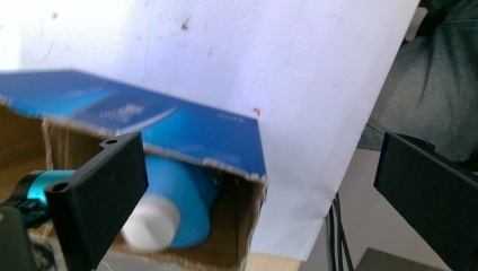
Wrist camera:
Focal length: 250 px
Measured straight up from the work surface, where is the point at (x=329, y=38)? approx. 0.0 centimetres
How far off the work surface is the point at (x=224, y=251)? approx. 12.8 centimetres
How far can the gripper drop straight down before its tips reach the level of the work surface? approx. 21.0 centimetres
